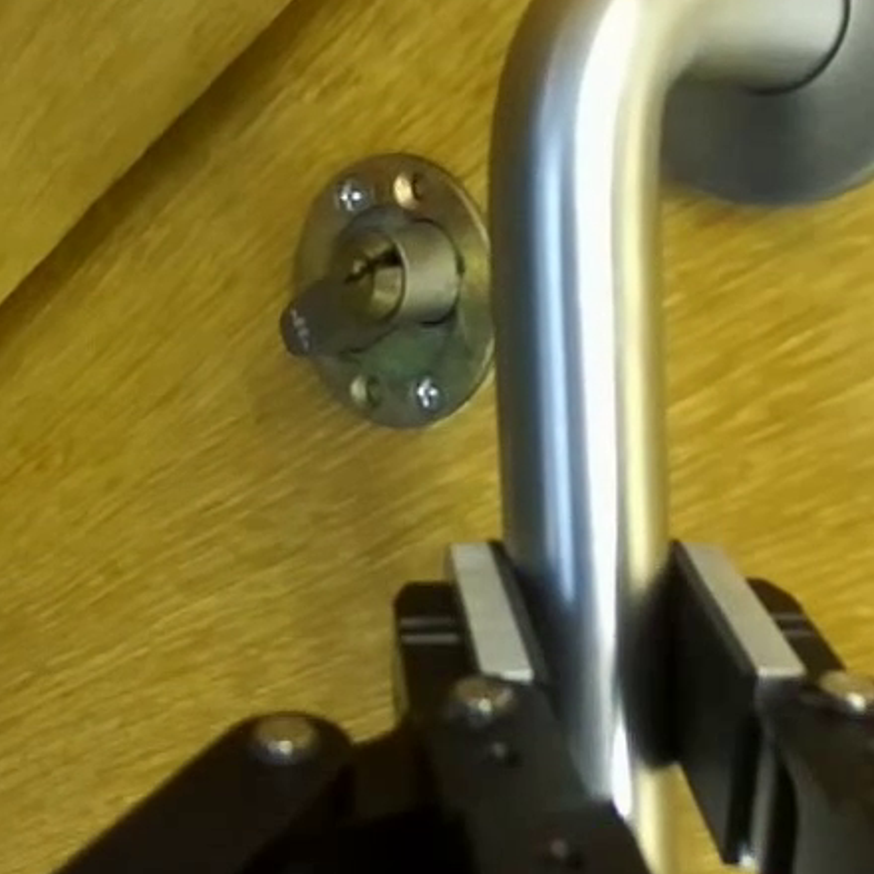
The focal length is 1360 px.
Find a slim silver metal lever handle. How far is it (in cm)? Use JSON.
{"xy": [747, 38], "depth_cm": 16.3}
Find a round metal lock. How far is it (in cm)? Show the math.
Location: (386, 316)
Edge pixels: (387, 155), (387, 426)
Size in pixels = 426 - 155 = 271 px
Actual size ≈ 4.7 cm
Depth = focal length × actual size / size in pixels = 1360 × 4.7 / 271 = 23.6 cm
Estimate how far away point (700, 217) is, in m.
0.20
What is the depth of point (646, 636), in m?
0.16
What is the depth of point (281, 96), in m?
0.25
